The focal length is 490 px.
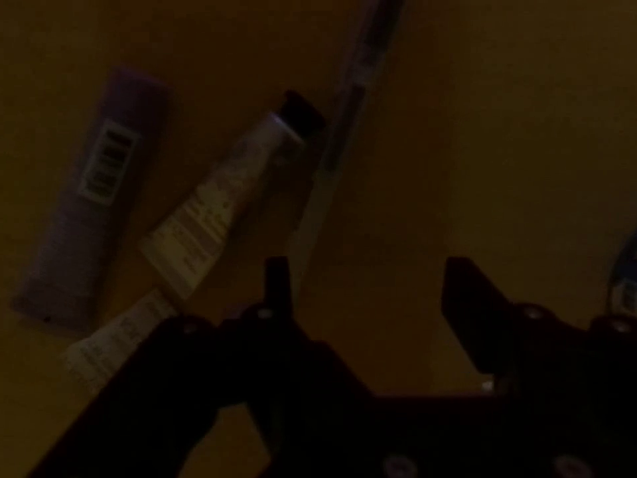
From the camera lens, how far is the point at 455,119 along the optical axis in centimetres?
17.9

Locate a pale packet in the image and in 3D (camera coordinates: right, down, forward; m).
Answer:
[121, 339], at (-0.073, 0.037, 0.175)

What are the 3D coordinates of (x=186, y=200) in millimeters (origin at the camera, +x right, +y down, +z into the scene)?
(-46, -13, 166)

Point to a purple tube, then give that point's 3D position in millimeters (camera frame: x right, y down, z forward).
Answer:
(83,219), at (-77, -6, 154)

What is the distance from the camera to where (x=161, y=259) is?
170 millimetres

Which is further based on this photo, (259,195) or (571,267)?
(571,267)

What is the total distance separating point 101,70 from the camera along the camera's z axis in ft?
0.515

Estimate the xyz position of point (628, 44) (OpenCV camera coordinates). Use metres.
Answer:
(0.110, -0.069, 0.183)

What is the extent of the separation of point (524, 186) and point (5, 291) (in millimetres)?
195

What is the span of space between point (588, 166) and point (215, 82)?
14.1cm

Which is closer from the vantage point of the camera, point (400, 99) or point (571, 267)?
point (400, 99)

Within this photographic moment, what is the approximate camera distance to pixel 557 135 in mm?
186

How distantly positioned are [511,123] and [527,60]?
2.2cm

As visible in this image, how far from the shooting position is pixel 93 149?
147 millimetres

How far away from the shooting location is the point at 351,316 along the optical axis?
0.190 meters

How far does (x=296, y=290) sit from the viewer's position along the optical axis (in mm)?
185

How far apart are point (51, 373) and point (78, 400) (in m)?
0.015

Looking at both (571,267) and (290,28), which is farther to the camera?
(571,267)

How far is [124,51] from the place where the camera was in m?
0.157

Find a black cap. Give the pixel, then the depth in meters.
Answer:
[302, 115], 0.160 meters
